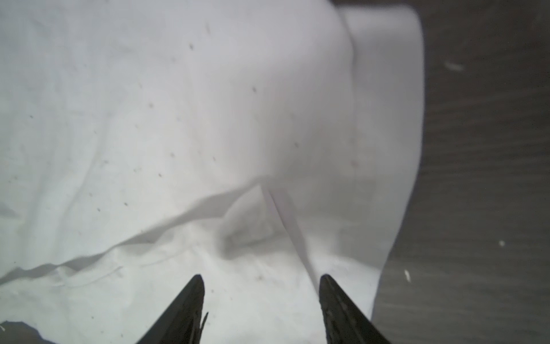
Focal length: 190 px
Input: Is point 304,44 out past 200mm from the camera?
Output: No
Input: What distance separates point 441,104 from the camera? Roughly is fine.
Output: Around 84mm
Input: Which has the lower depth value, point 232,320 or point 159,150?
Output: Point 159,150
Input: point 182,160 further than 230mm from cam
Output: No
